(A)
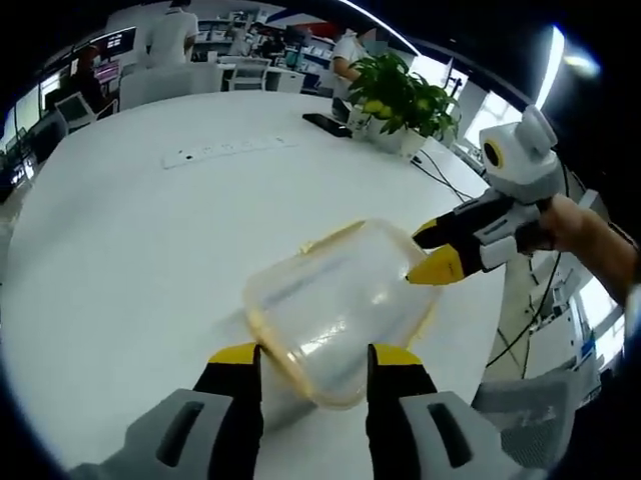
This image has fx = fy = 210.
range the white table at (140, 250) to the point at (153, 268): 3 centimetres.
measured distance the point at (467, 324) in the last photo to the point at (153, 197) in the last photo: 50 centimetres.
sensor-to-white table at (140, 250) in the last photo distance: 18 centimetres.
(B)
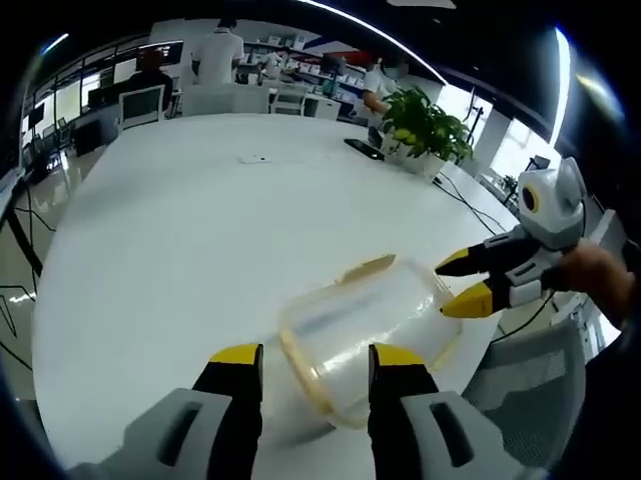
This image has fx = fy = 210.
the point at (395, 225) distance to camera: 40 centimetres.
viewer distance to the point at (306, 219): 34 centimetres.
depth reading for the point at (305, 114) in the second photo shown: 288 centimetres.
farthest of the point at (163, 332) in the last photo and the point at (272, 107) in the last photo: The point at (272, 107) in the last photo.
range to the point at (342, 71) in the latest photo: 316 centimetres.
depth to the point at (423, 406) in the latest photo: 5 centimetres.
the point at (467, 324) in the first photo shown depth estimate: 25 centimetres.
